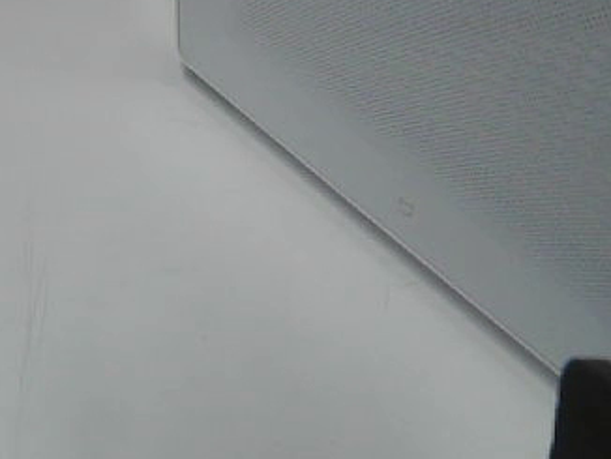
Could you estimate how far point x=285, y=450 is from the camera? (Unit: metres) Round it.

~0.39 meters

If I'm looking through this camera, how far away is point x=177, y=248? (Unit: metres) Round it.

~0.45 meters

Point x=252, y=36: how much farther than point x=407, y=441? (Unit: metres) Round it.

~0.07 meters

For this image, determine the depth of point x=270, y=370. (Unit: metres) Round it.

~0.41 meters

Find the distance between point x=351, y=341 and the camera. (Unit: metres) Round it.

~0.42 meters

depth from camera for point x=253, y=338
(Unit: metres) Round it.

~0.42 meters

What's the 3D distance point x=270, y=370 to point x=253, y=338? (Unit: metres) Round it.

~0.02 meters

